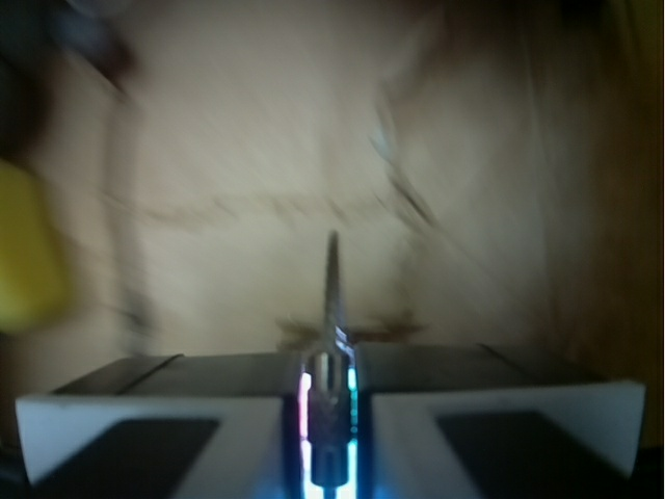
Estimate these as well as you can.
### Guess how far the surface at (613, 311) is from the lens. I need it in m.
0.108 m

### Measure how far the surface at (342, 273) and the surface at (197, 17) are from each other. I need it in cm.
10.4 cm

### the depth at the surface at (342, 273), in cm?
12.5 cm

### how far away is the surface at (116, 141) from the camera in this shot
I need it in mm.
119 mm

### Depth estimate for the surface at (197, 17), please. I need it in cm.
11.5 cm

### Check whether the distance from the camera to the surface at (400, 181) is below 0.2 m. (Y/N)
Y

